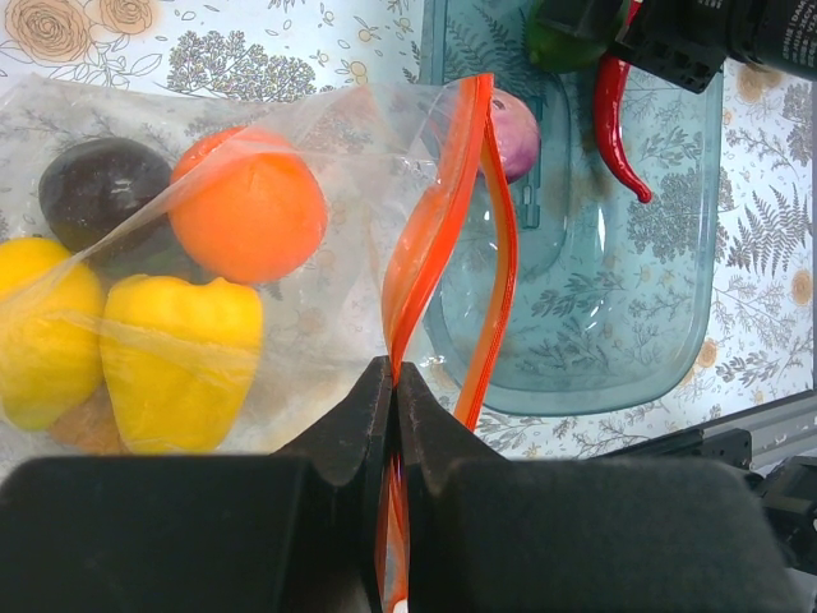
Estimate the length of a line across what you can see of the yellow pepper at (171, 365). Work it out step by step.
Physical size ≈ 6.8 cm
Edges: (103, 363), (257, 368)
Size in the image = √((257 − 103)² + (368 − 363)²) = 154 px
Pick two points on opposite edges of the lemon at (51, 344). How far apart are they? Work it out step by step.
Physical size ≈ 9.0 cm
Edges: (51, 240), (51, 424)
Size in the image = 424 − 240 = 184 px
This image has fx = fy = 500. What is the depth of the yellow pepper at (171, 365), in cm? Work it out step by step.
Distance from the camera = focal length × physical size / size in the image = 500 × 6.8 / 154 = 22.1 cm
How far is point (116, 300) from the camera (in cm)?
22.6
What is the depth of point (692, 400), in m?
0.50
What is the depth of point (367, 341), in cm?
35.5
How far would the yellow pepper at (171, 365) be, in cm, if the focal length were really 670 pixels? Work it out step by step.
Distance from the camera = focal length × physical size / size in the image = 670 × 6.8 / 154 = 29.6 cm
